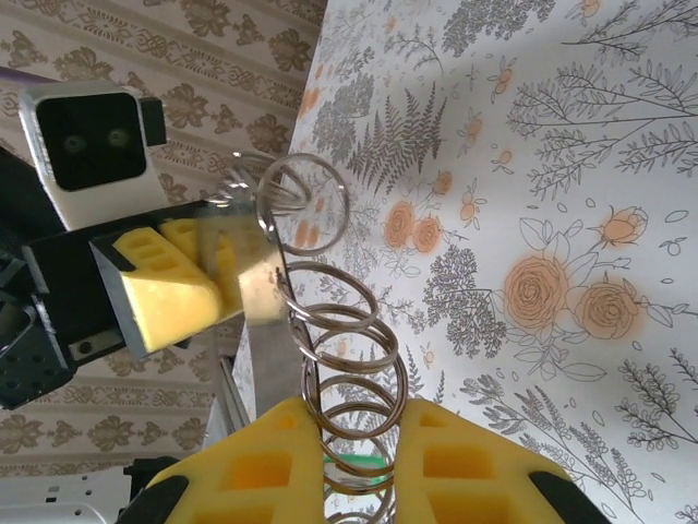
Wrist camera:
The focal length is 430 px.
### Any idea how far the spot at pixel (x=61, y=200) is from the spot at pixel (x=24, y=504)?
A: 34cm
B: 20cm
A: 34cm

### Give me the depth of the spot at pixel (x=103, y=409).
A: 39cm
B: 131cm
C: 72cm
C: 72cm

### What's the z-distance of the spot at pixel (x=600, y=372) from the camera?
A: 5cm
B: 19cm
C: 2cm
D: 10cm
B: 19cm

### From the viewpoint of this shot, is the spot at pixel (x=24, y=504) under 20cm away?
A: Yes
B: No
B: No

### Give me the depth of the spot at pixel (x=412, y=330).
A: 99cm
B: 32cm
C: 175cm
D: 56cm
B: 32cm

